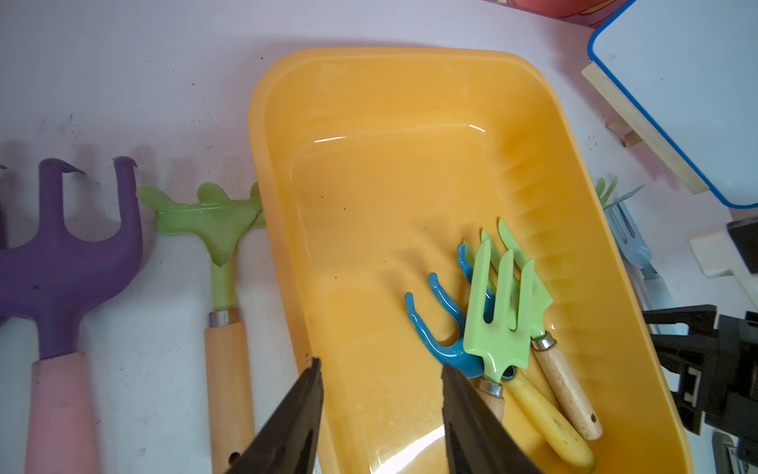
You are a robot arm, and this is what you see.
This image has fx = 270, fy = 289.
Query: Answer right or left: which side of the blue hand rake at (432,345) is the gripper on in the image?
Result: left
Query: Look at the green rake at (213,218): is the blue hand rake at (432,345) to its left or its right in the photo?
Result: right
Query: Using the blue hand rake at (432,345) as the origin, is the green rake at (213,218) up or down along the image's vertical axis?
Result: up
